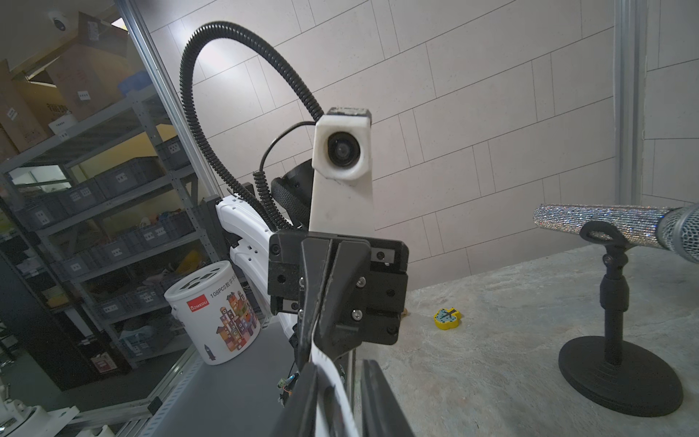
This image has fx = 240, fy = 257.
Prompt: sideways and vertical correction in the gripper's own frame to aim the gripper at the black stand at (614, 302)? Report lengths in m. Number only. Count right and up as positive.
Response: 0.339, -0.119

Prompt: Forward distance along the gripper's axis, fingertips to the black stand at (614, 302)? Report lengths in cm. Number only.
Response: 17.4

